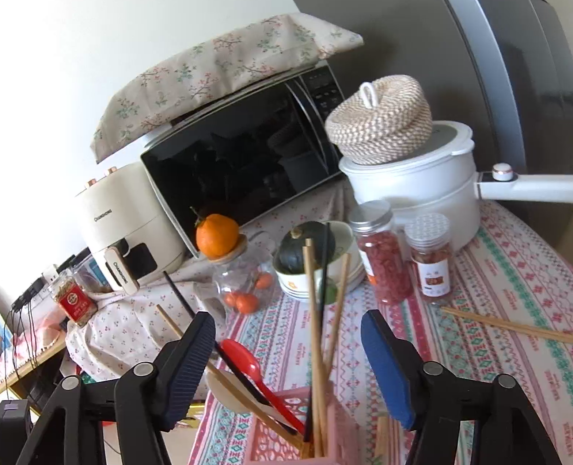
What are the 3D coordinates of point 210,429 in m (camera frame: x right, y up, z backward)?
(-0.109, -0.278, -0.296)

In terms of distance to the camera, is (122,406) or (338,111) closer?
(122,406)

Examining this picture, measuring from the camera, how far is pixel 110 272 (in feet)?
1.850

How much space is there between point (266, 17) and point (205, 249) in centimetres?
84.2

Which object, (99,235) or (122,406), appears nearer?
(122,406)

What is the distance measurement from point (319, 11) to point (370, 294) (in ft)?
2.683

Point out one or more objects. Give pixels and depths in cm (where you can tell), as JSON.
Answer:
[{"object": "white pot", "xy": [416, 184], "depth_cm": 33.1}, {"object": "dark green squash", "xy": [292, 252], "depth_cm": 44.0}, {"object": "woven basket", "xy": [383, 119], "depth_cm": 30.1}, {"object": "glass jar", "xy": [241, 284]}, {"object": "orange", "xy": [217, 235], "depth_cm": 44.8}, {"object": "chopsticks", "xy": [315, 342]}]

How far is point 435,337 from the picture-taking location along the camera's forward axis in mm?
286

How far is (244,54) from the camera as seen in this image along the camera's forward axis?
17.82 inches

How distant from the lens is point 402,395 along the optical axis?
64mm

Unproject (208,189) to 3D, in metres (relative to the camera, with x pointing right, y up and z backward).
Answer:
(-0.160, 0.089, -0.536)

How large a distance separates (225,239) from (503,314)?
1.454 feet

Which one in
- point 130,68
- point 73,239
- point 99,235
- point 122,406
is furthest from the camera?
point 73,239

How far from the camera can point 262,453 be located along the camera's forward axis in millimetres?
174

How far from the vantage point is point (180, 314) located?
0.575 metres

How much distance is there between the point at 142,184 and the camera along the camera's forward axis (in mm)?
587

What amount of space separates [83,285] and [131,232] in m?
0.268

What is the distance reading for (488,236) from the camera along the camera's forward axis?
14.68 inches
